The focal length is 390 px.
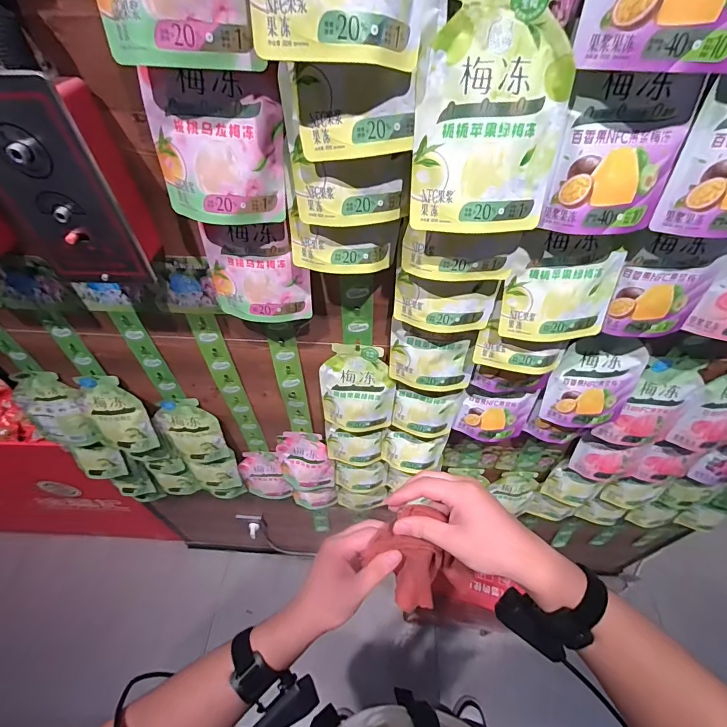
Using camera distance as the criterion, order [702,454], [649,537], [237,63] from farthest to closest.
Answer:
[649,537]
[702,454]
[237,63]

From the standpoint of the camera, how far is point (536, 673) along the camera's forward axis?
128.9 centimetres

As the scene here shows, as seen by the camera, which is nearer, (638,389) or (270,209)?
(270,209)

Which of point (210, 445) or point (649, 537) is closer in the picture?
point (210, 445)

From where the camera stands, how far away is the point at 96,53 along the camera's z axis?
14.29 inches

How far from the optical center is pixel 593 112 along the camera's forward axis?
347 mm

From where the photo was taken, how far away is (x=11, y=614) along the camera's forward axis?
5.397ft

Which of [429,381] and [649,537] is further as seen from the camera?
[649,537]

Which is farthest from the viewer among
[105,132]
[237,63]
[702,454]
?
[702,454]

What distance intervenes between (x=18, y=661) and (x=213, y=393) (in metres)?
1.709

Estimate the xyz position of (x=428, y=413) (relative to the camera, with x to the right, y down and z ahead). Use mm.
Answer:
(114, 88, 690)

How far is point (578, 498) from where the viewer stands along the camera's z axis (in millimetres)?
887

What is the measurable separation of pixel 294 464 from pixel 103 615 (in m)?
1.345

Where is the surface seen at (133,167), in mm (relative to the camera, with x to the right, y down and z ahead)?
(-250, -213, 430)

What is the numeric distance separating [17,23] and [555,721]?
186.6cm

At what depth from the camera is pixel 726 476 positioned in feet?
2.521

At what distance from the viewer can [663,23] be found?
0.286 meters

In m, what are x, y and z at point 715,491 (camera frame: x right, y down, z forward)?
(0.748, 0.271, 0.838)

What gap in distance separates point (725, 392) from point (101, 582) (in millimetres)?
2079

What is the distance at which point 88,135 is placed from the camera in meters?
0.368

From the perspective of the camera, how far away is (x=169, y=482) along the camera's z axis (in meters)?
1.093

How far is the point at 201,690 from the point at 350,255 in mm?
494

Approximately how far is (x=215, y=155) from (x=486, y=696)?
1.662m
